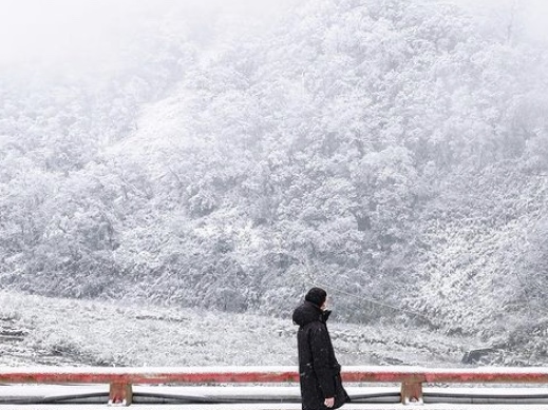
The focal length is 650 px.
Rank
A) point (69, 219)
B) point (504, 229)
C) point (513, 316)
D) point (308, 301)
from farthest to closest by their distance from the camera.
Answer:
point (69, 219)
point (504, 229)
point (513, 316)
point (308, 301)

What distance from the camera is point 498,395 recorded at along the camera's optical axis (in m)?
7.35

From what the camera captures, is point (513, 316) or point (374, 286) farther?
point (374, 286)

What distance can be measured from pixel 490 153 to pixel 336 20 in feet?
92.5

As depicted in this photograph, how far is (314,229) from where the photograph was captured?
48.6m

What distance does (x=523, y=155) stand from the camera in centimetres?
4726

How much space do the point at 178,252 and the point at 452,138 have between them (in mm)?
24068

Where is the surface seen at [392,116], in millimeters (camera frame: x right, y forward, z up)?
(10630, 58018, 7962)

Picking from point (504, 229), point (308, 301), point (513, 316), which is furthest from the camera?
point (504, 229)

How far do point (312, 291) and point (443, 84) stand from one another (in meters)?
56.4

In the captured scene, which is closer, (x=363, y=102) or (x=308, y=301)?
(x=308, y=301)

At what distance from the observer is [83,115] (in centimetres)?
7441

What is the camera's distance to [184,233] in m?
53.2

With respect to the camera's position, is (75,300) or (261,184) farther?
(261,184)

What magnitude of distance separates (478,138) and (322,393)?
49005 millimetres

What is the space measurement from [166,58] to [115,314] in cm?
4835

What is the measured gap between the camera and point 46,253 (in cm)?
5152

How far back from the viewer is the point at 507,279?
35262 mm

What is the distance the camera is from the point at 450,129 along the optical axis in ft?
176

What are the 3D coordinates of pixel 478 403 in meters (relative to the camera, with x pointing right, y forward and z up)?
(2.36, 7.29, -2.29)

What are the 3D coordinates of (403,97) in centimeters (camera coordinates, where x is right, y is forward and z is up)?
(1192, 5925, 988)

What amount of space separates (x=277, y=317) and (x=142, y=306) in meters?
10.3

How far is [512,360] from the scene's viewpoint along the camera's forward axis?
28098 millimetres
